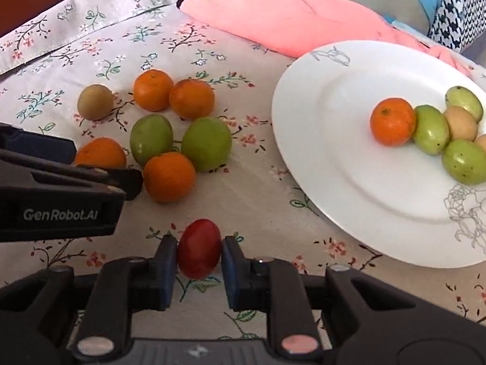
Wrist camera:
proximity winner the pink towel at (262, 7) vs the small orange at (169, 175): the small orange
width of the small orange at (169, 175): 30 mm
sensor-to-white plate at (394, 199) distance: 182 mm
